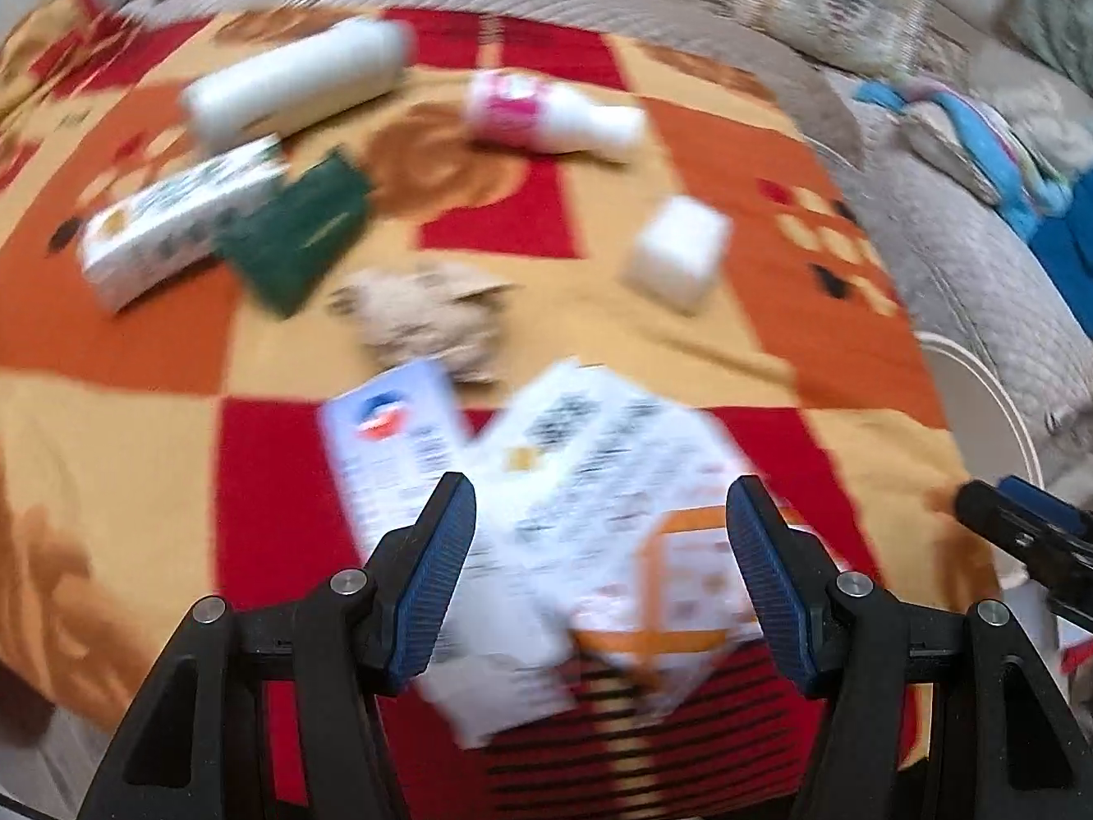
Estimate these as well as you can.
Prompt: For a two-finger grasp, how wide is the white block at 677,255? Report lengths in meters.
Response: 0.043

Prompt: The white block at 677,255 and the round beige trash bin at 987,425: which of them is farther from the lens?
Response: round beige trash bin

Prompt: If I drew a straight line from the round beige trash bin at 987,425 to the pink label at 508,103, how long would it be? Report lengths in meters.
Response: 0.572

